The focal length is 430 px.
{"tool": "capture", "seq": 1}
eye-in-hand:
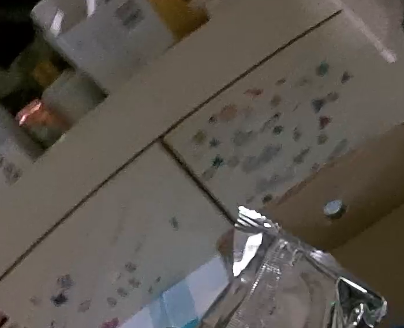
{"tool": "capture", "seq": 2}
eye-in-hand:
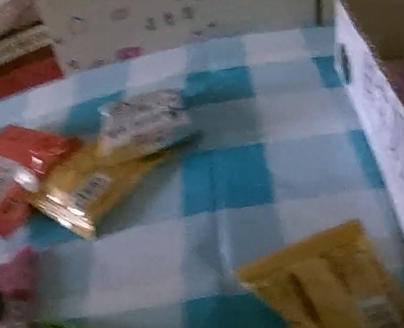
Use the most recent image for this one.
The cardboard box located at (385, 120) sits 0.216 metres from the camera.
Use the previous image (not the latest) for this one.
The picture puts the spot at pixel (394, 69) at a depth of 0.412 metres.
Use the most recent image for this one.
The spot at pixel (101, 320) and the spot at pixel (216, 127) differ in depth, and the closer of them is the spot at pixel (101, 320).
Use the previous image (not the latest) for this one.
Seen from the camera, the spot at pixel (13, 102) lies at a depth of 0.426 metres.
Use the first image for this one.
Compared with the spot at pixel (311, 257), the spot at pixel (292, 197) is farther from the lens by 0.194 metres.
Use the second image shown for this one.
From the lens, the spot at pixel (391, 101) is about 0.200 metres away.
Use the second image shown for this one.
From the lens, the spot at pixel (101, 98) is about 0.379 metres away.
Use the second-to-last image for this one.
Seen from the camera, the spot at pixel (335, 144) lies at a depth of 0.435 metres.
